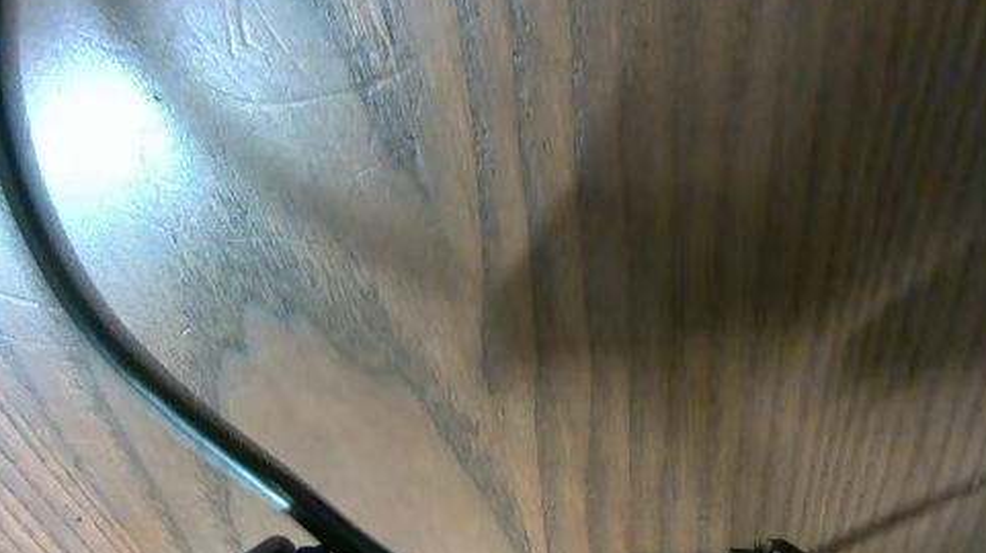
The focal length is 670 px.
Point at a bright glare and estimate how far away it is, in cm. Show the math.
Pixel: (97, 119)
Edges: (79, 74), (117, 188)
Apparent size = √((117 - 79)² + (188 - 74)²) = 120 px
True size ≈ 1.7 cm
Depth = focal length × true size / apparent size = 670 × 1.7 / 120 = 9.5 cm
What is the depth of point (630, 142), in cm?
9.8
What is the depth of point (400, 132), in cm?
9.8
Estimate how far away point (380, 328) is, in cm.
12.1
